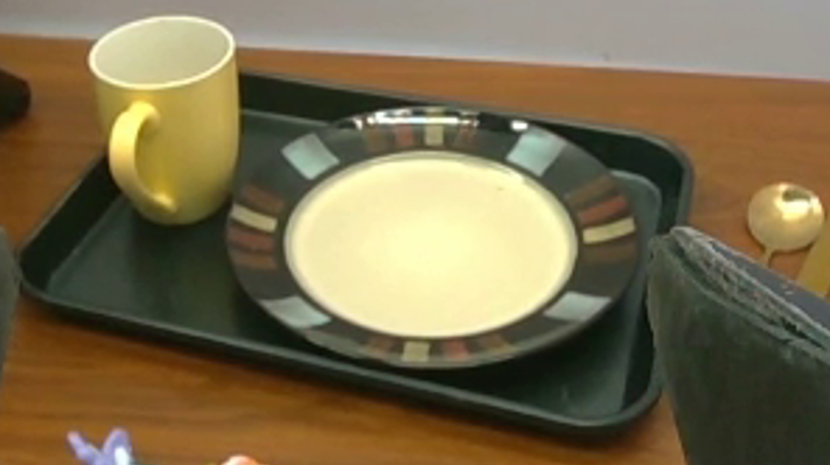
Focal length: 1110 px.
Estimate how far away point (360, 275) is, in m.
0.59
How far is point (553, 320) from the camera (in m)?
0.54
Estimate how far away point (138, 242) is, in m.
0.63
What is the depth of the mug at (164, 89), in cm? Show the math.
True size ~ 11.8 cm
Edges: (160, 17), (172, 221)
Size in pixels = sqrt((172 - 160)**2 + (221 - 17)**2) = 204 px
Distance = focal length * true size / size in pixels = 1110 * 11.8 / 204 = 64.2 cm
